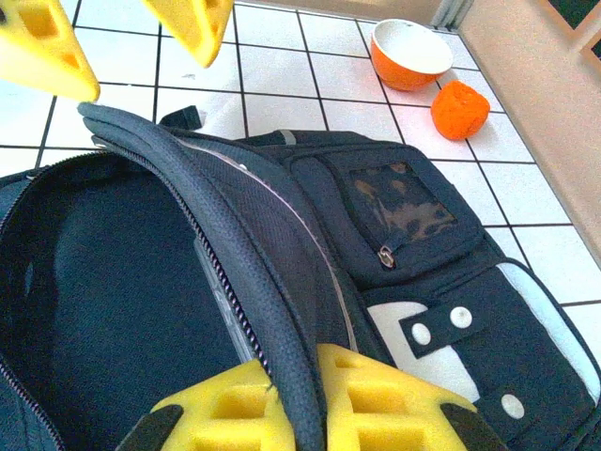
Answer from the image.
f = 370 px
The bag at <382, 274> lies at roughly 0.259 m from the camera.
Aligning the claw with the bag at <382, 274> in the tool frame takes 0.055 m to the right and 0.071 m down.
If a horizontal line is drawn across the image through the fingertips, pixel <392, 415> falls below it.
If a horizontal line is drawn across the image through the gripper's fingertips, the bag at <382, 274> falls above it.
